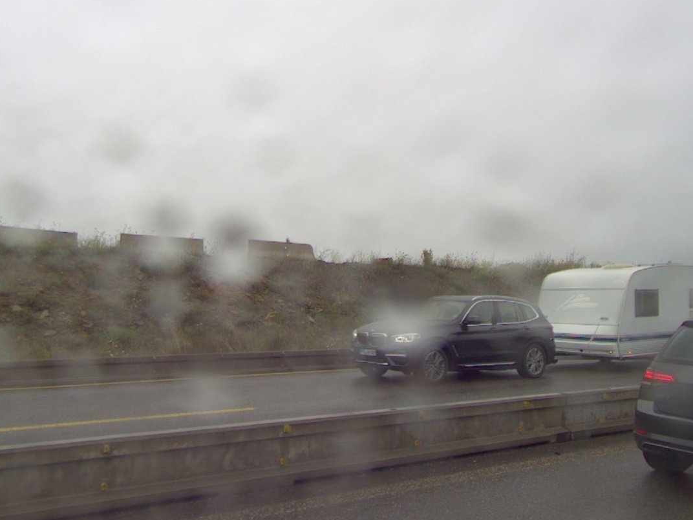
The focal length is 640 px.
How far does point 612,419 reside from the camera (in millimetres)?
5240

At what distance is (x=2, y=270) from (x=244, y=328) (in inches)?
285

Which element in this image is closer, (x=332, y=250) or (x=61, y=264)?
(x=61, y=264)

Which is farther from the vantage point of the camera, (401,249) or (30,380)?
(401,249)

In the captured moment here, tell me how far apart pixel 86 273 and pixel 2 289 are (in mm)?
2545

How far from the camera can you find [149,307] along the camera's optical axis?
18.9 meters

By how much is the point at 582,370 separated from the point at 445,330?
7126mm

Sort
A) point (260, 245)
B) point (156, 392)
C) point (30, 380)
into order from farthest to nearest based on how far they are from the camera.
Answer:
point (260, 245), point (30, 380), point (156, 392)

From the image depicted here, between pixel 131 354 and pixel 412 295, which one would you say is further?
pixel 412 295

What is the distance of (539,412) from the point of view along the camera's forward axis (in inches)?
286

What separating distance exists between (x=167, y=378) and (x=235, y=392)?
2.20 metres

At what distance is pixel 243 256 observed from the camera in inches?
952

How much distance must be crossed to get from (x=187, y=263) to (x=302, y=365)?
342 inches

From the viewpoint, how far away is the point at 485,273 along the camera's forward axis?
33.4 m

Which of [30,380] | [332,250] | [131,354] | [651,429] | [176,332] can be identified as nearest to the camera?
[651,429]

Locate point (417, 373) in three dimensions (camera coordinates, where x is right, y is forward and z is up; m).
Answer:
(1.37, 12.78, -2.16)

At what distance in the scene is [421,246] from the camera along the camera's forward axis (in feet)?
106

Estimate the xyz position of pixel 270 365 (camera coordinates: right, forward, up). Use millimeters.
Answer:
(-1643, 13569, -2182)

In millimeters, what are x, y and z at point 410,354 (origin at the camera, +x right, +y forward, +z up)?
(1237, 12865, -1810)

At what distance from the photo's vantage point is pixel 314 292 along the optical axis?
1012 inches

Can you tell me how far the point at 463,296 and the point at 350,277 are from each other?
19.3ft

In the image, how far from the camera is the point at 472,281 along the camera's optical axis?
32315 millimetres

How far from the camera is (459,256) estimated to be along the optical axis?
34.3 meters
